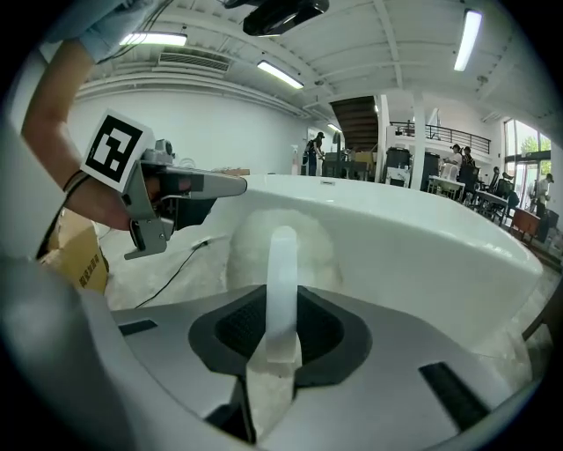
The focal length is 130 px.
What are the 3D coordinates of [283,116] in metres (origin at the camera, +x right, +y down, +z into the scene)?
(0.018, -3.272, 3.582)

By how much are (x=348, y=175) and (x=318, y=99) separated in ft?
7.83

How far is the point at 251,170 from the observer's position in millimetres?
3450

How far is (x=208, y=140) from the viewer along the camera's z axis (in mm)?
2510

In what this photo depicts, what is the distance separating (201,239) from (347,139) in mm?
5159

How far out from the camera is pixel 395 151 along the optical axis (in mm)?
2236

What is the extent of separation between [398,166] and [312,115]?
3.21 meters

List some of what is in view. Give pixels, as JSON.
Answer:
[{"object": "single white bathtub", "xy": [413, 237]}]

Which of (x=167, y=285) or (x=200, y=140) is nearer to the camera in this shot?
(x=167, y=285)

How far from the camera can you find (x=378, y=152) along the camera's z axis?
8.747 feet

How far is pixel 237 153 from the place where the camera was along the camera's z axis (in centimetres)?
307.9

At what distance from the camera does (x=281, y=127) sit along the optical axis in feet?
12.01

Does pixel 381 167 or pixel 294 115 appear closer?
pixel 381 167

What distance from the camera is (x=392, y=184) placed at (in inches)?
80.17

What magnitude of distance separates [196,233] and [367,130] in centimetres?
502.8

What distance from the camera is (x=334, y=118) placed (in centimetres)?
398.4

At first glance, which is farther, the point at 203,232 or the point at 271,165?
the point at 271,165

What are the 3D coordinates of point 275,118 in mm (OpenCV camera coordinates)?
(-221, -3062, 3428)
